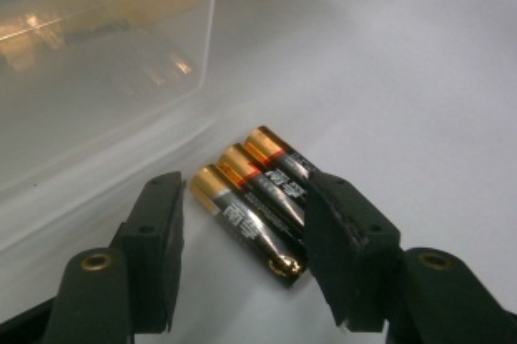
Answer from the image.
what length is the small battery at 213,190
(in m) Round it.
0.05
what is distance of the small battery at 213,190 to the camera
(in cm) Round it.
13
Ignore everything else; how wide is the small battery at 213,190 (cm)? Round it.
1
